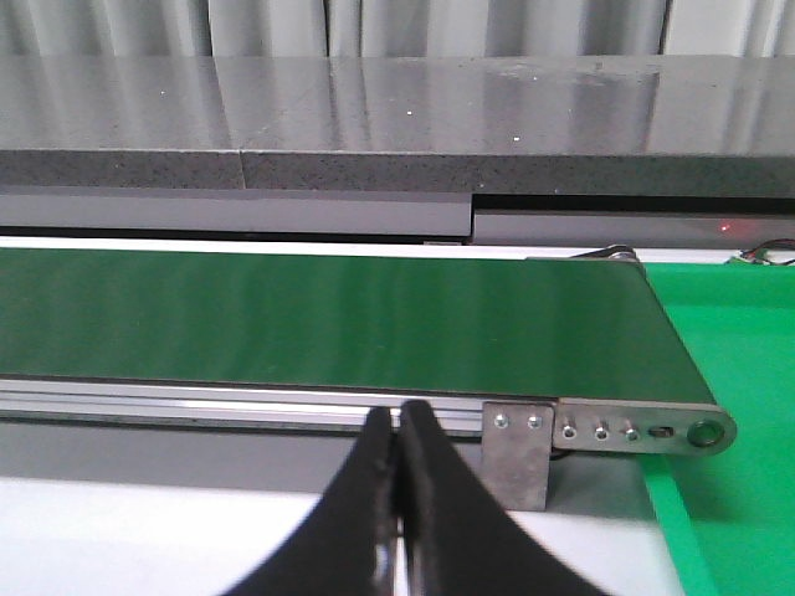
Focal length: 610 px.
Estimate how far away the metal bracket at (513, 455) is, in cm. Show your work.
True size ≈ 3.3 cm
Endpoints: (482, 455), (549, 456)
Size in the image = √((549 - 482)² + (456 - 455)²) = 67 px
Distance from the camera = focal length × true size / size in the image = 610 × 3.3 / 67 = 30.0 cm
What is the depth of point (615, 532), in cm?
30.8
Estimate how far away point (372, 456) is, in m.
0.092
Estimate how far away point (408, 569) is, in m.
0.096
